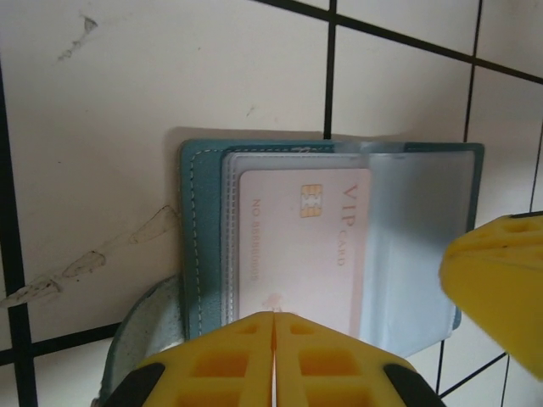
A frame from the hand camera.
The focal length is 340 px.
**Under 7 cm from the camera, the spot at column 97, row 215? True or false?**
False.

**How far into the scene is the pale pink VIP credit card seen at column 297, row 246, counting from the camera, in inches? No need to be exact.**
Roughly 5 in.

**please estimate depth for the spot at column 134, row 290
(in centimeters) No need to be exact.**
Roughly 10 cm.

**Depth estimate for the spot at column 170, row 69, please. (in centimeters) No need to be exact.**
Roughly 9 cm.

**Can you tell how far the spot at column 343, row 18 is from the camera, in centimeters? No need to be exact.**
Roughly 12 cm.

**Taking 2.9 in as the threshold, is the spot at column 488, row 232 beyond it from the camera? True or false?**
True.

